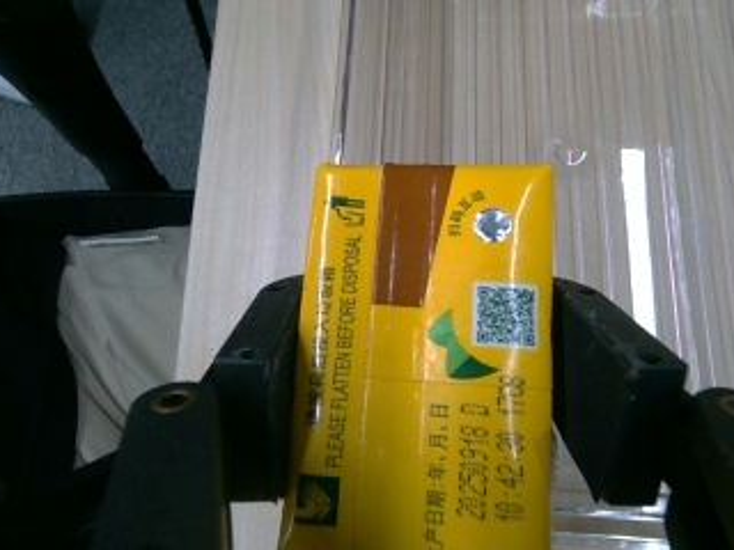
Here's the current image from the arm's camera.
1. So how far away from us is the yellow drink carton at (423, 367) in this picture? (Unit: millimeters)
From the viewpoint of this photo, the yellow drink carton at (423, 367) is 77 millimeters away.
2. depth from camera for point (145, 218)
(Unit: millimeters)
In this image, the depth of point (145, 218) is roughly 419 millimeters.
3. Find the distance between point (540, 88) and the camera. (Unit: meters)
From the lens, point (540, 88) is about 0.212 meters away.
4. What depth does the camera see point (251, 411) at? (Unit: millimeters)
From where the picture was taken, point (251, 411) is about 71 millimeters away.
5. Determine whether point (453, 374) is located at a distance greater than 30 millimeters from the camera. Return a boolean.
True
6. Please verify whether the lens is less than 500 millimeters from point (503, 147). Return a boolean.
True
